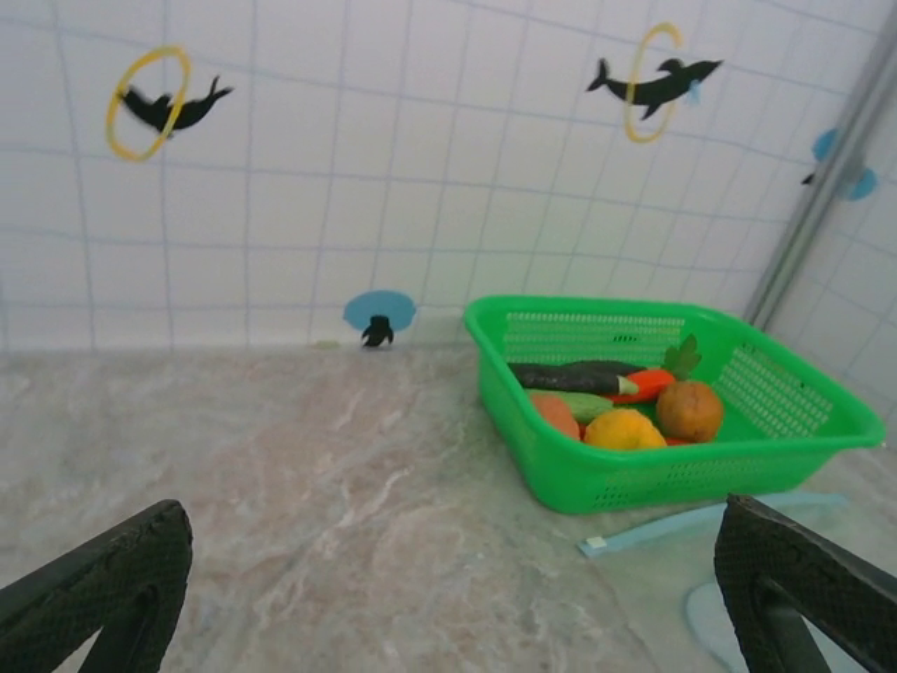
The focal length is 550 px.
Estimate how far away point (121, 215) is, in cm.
52.3
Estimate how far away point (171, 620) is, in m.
0.090
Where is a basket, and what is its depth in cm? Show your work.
Pixel: (792, 417)
Opposite edges: (484, 405), (864, 405)
Apparent size = 864 − 484 = 380 px
Physical size ≈ 37.5 cm
Depth = focal length × physical size / apparent size = 550 × 37.5 / 380 = 54.3 cm
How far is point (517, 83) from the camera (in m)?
0.590
